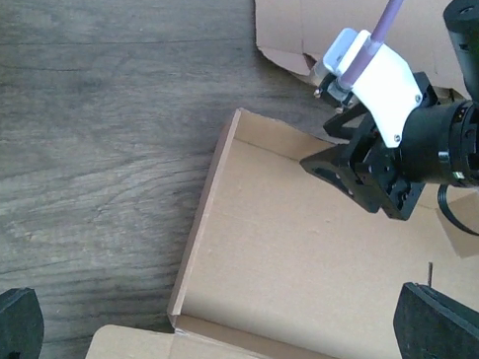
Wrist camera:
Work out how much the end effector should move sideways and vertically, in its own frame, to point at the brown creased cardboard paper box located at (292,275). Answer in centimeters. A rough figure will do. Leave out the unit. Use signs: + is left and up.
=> (-7, -18)
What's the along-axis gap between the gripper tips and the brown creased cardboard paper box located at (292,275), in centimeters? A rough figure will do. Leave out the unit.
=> 23
